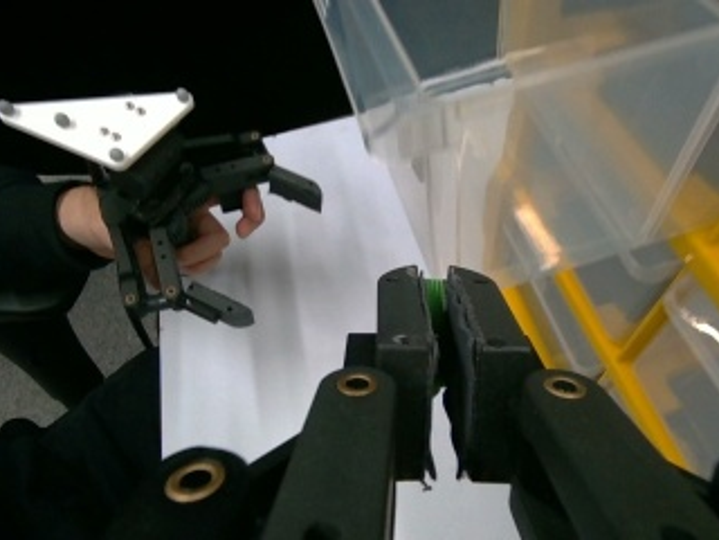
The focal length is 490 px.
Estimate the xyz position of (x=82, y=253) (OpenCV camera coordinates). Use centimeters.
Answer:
(-20.7, -1.3, 37.6)

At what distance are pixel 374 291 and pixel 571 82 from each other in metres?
0.327

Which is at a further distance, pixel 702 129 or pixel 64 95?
pixel 64 95

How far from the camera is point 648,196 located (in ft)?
0.427

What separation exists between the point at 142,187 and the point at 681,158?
0.264 meters

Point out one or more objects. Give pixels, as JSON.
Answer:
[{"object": "clear drawer", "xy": [538, 124]}]

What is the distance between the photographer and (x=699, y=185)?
13.0 centimetres

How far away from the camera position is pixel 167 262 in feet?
0.951

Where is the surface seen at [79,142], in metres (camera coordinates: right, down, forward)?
(-0.141, -0.064, 0.254)

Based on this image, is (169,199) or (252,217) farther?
(252,217)

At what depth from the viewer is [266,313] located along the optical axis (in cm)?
41.4

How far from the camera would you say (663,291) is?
184 mm

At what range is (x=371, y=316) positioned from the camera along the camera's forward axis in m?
0.398

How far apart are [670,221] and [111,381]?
1.666 feet

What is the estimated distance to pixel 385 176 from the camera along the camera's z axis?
47.8cm

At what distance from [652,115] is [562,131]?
0.067ft

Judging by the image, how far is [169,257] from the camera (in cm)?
29.1

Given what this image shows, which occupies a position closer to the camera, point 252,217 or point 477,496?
point 477,496
